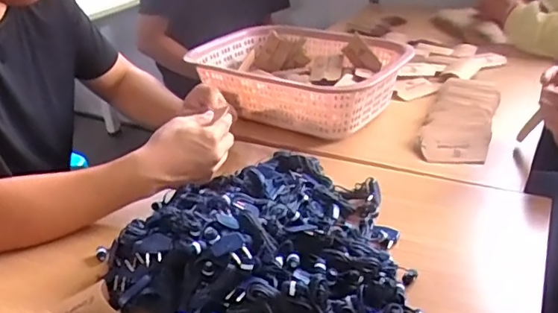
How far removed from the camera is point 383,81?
87.0 cm

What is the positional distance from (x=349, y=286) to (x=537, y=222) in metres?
0.32

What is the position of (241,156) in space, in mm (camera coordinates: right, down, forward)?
(-61, -1, 869)

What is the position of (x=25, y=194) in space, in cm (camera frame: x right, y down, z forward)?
(-31.1, 4.6, 65.3)

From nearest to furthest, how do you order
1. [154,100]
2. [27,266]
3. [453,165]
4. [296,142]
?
[27,266], [453,165], [296,142], [154,100]

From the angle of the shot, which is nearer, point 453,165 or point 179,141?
point 179,141

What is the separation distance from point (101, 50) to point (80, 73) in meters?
0.06

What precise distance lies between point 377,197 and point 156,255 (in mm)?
290

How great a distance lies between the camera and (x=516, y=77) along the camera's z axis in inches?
40.50

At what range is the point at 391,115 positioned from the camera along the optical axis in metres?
0.91

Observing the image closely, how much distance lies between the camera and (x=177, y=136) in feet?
2.23

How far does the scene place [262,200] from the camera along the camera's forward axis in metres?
0.61

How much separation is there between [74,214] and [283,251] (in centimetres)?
29.8

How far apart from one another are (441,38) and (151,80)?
0.58 m

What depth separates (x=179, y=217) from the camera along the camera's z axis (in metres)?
0.55

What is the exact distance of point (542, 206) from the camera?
0.68m

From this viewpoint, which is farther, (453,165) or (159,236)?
(453,165)

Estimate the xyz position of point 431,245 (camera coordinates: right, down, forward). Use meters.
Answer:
(0.176, 0.103, 0.613)

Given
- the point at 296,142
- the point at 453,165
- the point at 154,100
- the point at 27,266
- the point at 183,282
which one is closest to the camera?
the point at 183,282

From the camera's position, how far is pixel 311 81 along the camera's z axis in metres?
0.97

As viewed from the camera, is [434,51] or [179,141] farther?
[434,51]

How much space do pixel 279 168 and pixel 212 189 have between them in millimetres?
98

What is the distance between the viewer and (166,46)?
1.45m
